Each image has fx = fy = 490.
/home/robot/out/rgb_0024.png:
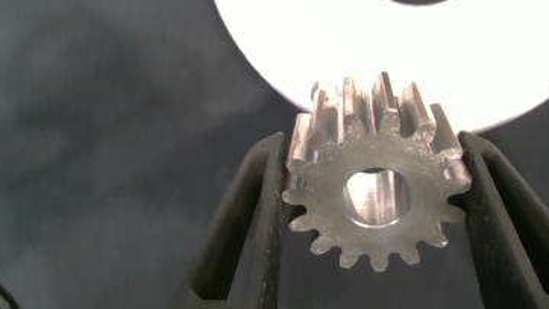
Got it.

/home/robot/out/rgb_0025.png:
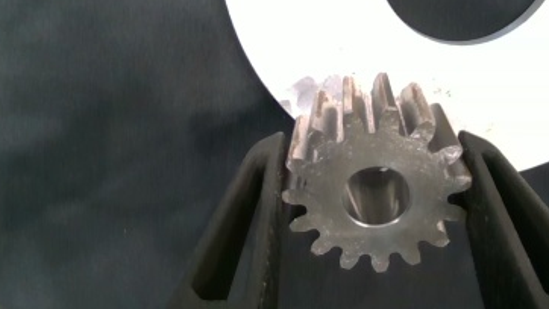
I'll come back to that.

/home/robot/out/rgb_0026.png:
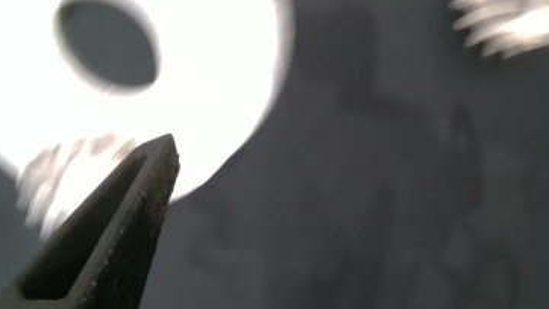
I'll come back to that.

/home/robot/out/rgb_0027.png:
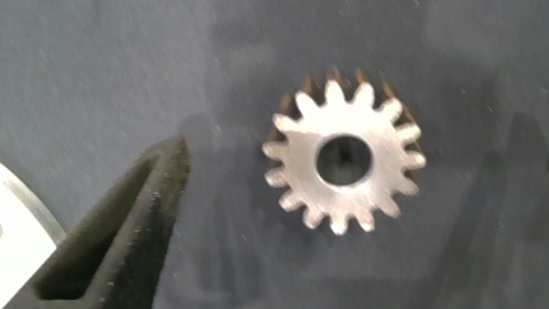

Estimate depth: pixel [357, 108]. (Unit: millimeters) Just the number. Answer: 125
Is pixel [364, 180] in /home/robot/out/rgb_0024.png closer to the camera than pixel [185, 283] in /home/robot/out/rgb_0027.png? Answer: yes
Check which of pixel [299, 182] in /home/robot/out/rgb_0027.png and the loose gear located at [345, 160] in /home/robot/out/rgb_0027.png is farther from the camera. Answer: loose gear located at [345, 160] in /home/robot/out/rgb_0027.png
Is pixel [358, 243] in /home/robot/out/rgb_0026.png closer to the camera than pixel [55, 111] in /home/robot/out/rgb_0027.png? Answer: no
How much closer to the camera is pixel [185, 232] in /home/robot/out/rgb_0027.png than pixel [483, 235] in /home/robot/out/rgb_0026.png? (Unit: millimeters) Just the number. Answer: 54
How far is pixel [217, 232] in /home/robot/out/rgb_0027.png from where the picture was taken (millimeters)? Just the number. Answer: 169
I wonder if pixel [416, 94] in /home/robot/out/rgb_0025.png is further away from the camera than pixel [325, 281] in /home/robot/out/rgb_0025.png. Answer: no
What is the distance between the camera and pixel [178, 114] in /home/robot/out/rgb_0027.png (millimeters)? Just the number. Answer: 156
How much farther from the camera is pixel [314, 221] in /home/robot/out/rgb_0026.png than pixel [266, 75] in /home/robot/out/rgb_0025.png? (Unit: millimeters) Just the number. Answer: 85
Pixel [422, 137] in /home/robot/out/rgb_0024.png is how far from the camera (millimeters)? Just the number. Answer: 99
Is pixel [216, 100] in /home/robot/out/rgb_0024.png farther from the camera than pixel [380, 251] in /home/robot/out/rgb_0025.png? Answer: yes
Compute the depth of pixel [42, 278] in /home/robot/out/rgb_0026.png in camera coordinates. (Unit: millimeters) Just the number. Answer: 85
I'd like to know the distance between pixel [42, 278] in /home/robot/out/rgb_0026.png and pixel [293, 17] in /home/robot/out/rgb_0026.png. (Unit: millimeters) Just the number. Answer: 154
